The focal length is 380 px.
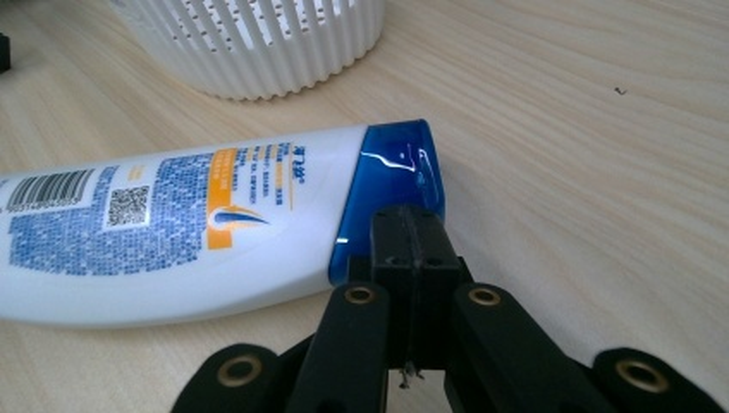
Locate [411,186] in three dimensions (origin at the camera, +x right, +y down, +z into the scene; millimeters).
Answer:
(12, -5, 96)

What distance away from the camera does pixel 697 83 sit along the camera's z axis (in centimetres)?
16.0

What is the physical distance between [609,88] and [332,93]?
125 millimetres

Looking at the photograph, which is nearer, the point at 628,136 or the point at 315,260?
the point at 315,260

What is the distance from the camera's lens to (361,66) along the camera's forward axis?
0.189 m

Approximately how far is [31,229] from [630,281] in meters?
0.193

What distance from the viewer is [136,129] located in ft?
0.608

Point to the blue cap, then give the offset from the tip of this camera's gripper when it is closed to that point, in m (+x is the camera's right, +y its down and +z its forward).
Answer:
[396, 195], offset (-0.001, -0.009, -0.016)

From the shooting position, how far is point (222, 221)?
0.364 ft

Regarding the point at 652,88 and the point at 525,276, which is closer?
the point at 525,276

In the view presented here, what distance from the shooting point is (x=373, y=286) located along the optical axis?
0.237ft

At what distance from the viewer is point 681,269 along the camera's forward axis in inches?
4.85

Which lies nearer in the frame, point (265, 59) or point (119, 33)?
point (265, 59)

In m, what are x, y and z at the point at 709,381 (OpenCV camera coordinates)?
(0.099, 0.050, 0.107)

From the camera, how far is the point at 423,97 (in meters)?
0.174

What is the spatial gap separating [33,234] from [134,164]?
1.41 inches

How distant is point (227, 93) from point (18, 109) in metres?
0.127

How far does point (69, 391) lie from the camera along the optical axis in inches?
4.95
